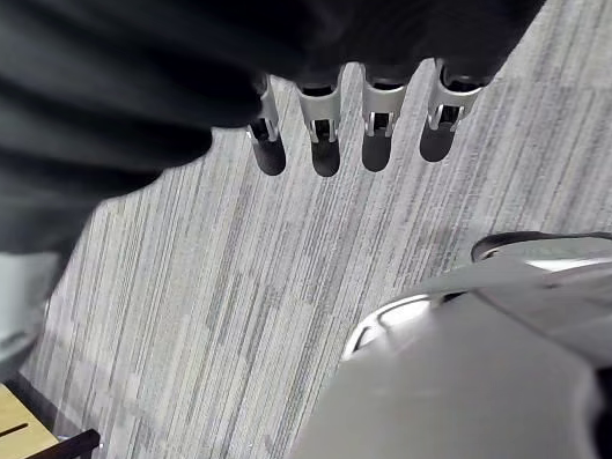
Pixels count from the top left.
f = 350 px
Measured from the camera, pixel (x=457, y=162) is 0.527 m away.
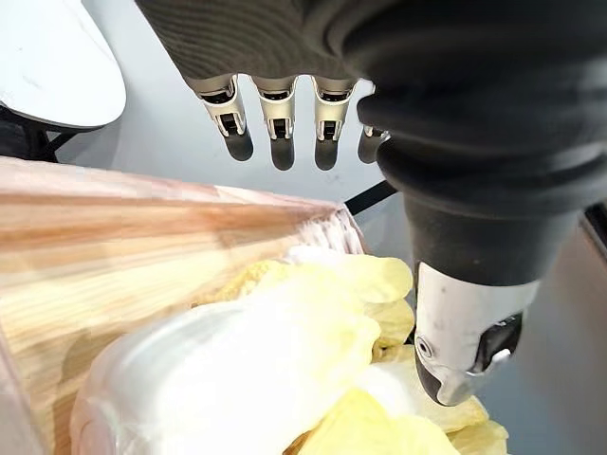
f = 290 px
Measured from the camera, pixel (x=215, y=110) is 0.130 m away.
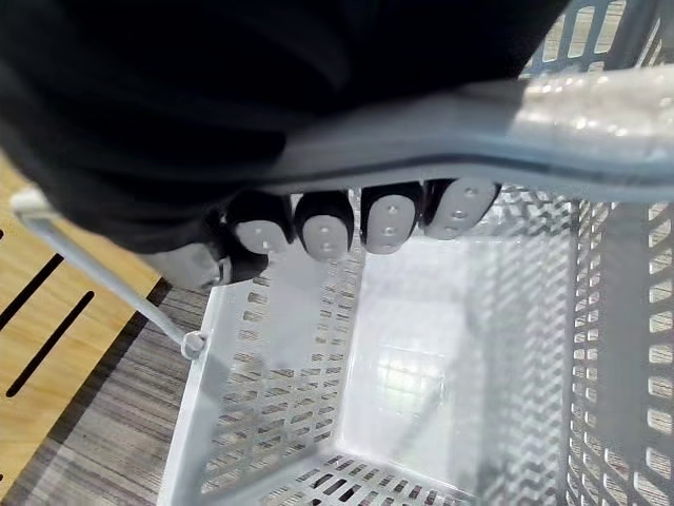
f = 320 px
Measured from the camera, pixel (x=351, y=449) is 0.311 m away.
